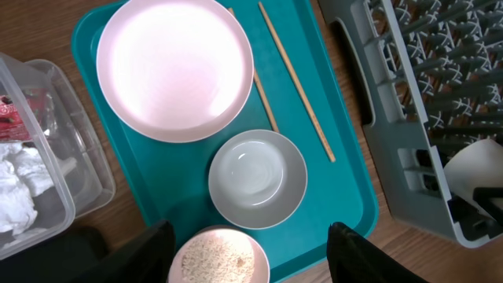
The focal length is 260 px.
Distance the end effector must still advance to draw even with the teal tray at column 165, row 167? 21.3 cm more.
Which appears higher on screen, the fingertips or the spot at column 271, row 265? The fingertips are higher in the picture.
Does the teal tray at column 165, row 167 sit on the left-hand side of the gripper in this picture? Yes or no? Yes.
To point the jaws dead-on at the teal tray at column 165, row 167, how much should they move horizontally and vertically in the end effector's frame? Move 11.3 cm to the left and 10.4 cm down.
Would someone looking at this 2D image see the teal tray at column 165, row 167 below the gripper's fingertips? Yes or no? No.
